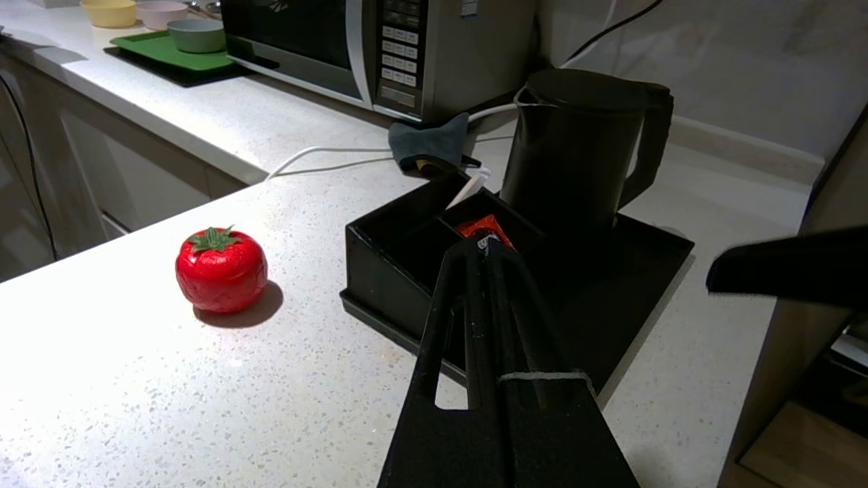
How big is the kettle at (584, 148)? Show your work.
Real size ≈ 16.7 cm
Edge pixels: (567, 242), (599, 73)
Apparent size = √((599 - 567)² + (242 - 73)²) = 172 px
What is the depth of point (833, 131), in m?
0.750
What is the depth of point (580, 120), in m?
0.431
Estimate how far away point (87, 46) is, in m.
1.014
